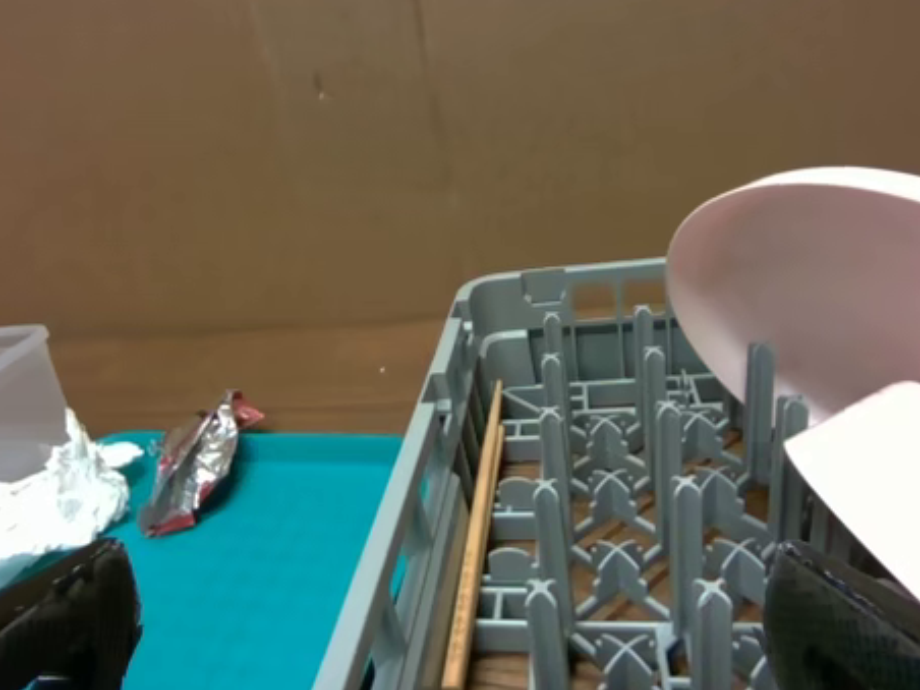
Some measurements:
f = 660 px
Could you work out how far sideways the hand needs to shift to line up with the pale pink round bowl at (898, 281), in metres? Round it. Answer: right by 0.16
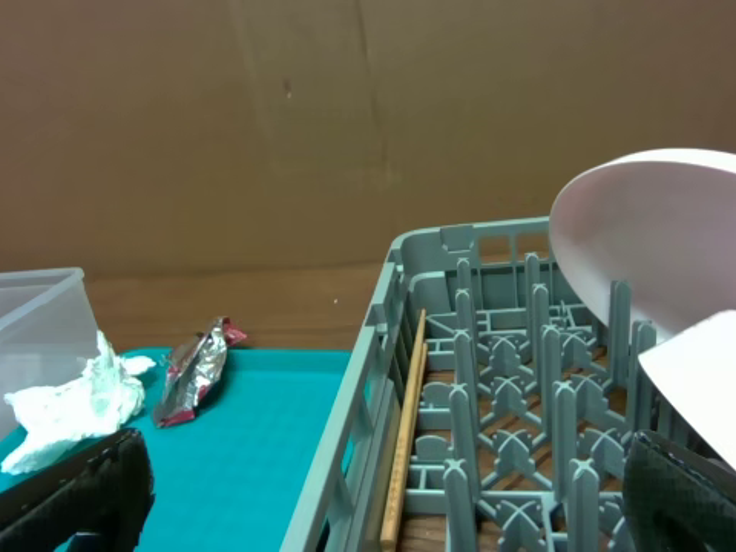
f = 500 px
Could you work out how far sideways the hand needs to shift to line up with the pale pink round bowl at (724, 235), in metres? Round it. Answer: right by 0.16
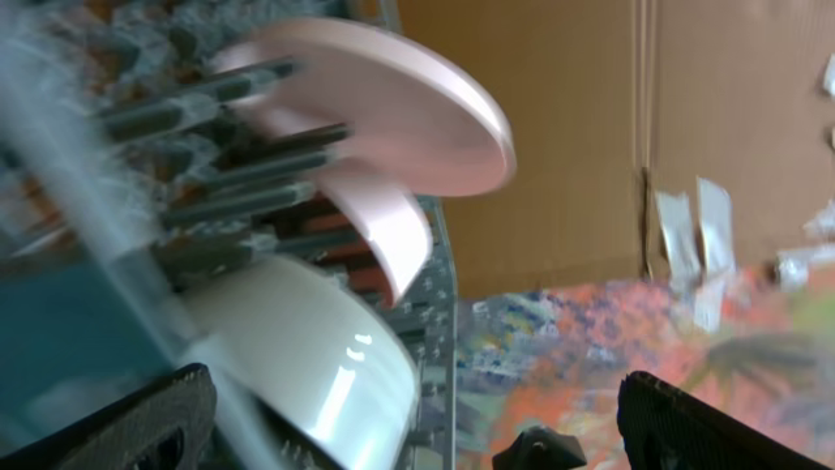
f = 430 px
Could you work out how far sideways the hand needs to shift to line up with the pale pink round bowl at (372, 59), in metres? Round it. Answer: left by 0.02
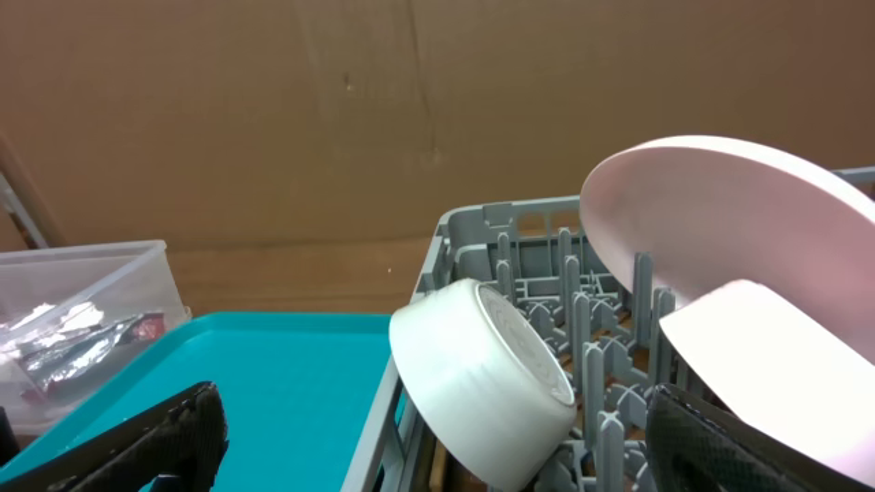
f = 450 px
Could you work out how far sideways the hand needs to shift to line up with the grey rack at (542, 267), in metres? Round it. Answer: right by 0.11
